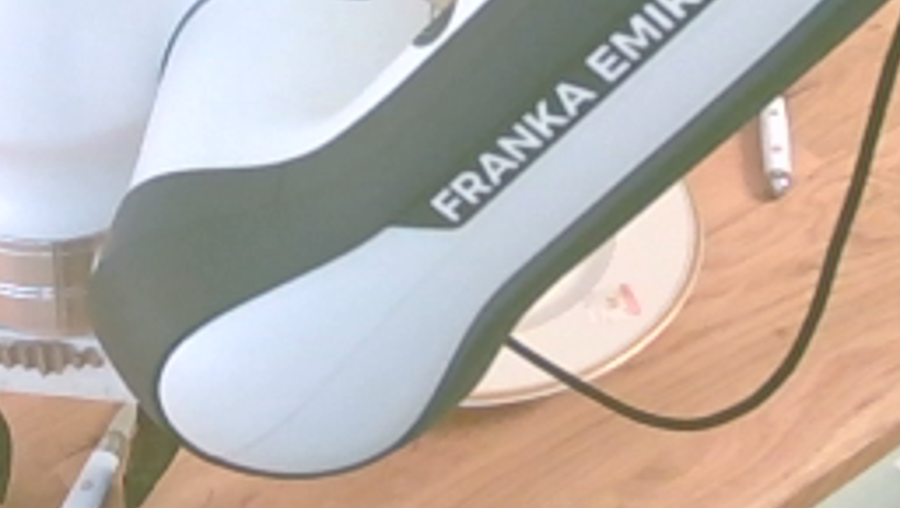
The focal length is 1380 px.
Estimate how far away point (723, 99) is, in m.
0.28
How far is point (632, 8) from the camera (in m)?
0.27
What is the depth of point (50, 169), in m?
0.40
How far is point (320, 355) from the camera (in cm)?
31.0
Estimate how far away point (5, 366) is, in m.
0.51
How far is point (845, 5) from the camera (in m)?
0.27
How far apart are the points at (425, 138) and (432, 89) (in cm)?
1.1
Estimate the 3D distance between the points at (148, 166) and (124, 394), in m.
0.20
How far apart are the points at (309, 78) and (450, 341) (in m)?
0.07
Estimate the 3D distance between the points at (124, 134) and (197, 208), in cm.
9.7
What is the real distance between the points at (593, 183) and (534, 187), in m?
0.01
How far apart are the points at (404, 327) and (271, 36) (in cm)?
8.8
